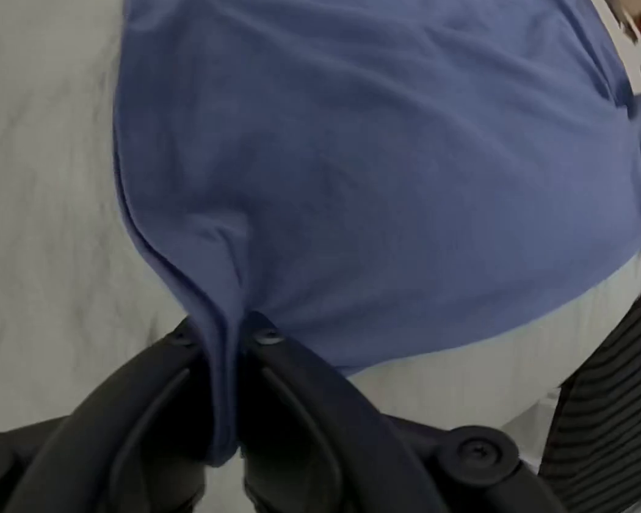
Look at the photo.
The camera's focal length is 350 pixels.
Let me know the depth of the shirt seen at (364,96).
0.154 m
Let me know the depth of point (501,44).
0.203 m
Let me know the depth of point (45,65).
0.093 m
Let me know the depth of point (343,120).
0.151 m
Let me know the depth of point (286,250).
0.139 m
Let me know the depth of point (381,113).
0.158 m
